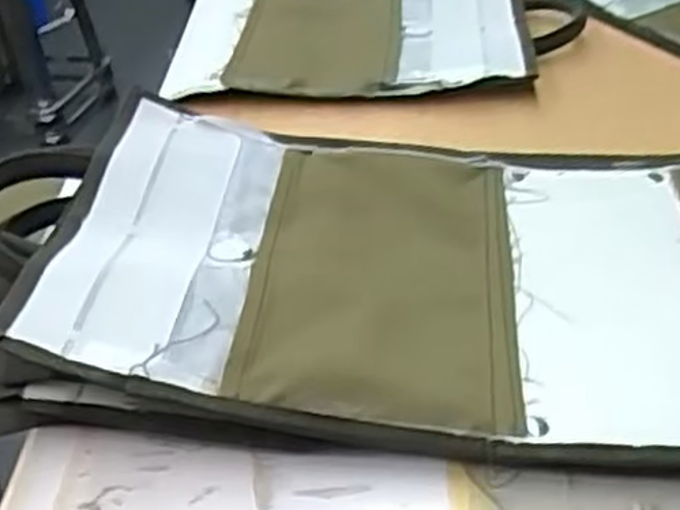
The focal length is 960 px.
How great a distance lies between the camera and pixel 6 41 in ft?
8.715

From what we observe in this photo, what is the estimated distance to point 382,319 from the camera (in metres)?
0.419

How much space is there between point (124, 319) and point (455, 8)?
1.661 feet

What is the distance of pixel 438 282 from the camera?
0.444 metres

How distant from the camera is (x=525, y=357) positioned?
16.36 inches

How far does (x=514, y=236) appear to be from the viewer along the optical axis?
0.493 m

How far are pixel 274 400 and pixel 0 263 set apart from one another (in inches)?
5.61

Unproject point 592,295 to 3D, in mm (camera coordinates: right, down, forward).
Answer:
(115, 19, 448)

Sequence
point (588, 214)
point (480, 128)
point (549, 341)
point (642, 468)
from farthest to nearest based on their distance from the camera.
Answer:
point (480, 128) > point (588, 214) > point (549, 341) > point (642, 468)

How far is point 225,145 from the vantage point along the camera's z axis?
0.539 metres

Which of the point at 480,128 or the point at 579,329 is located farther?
the point at 480,128

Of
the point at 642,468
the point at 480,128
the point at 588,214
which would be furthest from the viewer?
the point at 480,128

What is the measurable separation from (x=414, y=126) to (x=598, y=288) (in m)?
0.238

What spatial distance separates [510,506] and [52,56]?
2467mm

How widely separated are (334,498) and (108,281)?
0.141 m

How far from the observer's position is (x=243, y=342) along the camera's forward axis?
40.2 cm

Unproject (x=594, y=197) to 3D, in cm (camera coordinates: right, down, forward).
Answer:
(13.5, -3.0, 52.3)

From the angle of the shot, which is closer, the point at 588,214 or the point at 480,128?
the point at 588,214

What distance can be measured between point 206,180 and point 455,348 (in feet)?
0.578

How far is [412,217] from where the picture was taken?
0.494 m

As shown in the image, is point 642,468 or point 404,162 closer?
point 642,468

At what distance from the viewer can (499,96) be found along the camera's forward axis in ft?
2.202

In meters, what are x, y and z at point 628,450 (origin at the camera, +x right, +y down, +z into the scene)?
(0.108, 0.074, 0.363)
